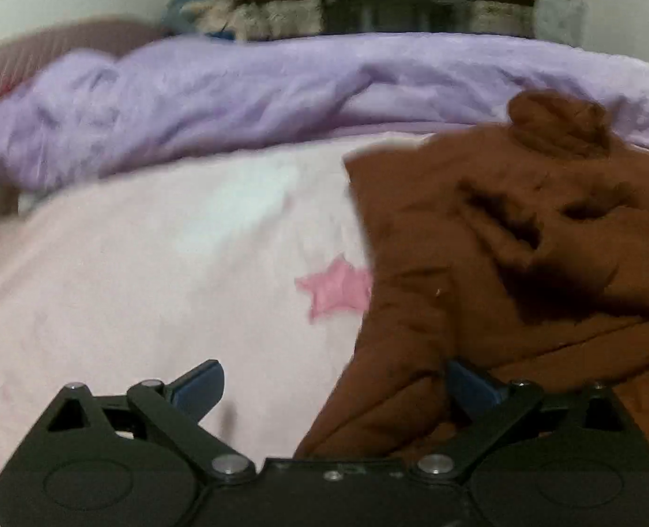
Q: I'd like the distance from the camera to the spot at pixel [158, 254]. Answer in metres. No need to be exact.
A: roughly 0.24m
Q: Say whether the spot at pixel [367, 421] sits closer to the lens than the spot at pixel [240, 34] does. (yes/no)
A: yes
Q: What's the z-distance of the spot at pixel [270, 166] from the camera (metres)? No need to be exact.
A: roughly 0.32m
Q: Estimate how far from the lens the spot at pixel [425, 387] is. Answer in metres. No need to be exact.
A: roughly 0.12m
Q: I want to know how far the spot at pixel [133, 174] is from the camera. Answer in metres. No need to be exact.
A: roughly 0.38m
Q: Estimate the distance between the camera and the spot at pixel [52, 171]. Answer in metres. No need to be exact.
A: roughly 0.42m
Q: distance between the spot at pixel [367, 421] and the spot at pixel [52, 171] (metres)? No need to be exact.
A: roughly 0.58m
Q: distance the spot at pixel [158, 254] and the spot at pixel [133, 174]
Answer in metres. No need to be exact.
A: roughly 0.21m
